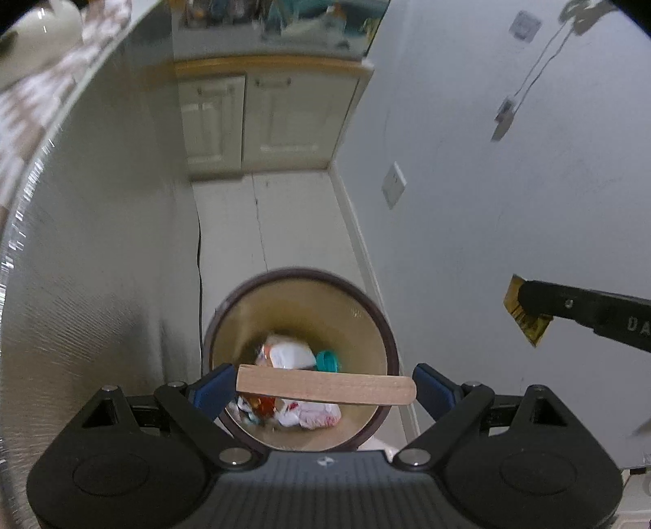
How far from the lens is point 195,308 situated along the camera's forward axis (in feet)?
2.437

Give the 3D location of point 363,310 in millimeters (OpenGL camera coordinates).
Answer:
(52, -18, -406)

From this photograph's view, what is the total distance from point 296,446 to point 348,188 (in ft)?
2.873

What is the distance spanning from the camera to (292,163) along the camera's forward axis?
41.82 inches

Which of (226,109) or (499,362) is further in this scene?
(226,109)

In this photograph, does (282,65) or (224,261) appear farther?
(224,261)

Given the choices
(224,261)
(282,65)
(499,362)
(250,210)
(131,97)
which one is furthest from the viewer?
(250,210)

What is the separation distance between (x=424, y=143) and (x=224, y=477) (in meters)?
0.711

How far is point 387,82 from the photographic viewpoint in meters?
0.665

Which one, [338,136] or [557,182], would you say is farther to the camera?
[338,136]

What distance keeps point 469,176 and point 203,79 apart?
0.702 metres

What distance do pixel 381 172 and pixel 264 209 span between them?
435mm

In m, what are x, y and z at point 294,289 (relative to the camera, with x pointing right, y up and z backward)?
(-0.043, 0.011, -0.421)

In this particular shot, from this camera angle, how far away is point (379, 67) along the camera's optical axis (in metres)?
0.672

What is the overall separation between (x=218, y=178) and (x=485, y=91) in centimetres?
92.1

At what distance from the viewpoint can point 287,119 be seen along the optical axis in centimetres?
85.4

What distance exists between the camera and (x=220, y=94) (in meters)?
0.677

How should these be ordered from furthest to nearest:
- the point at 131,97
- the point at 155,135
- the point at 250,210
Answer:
1. the point at 250,210
2. the point at 155,135
3. the point at 131,97

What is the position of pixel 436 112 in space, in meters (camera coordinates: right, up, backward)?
(0.239, 0.396, -0.531)

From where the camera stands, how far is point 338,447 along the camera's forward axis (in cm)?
32.6

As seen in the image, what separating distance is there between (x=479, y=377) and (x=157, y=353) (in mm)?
591

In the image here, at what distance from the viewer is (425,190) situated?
0.635 m

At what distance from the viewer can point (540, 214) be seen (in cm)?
36.6
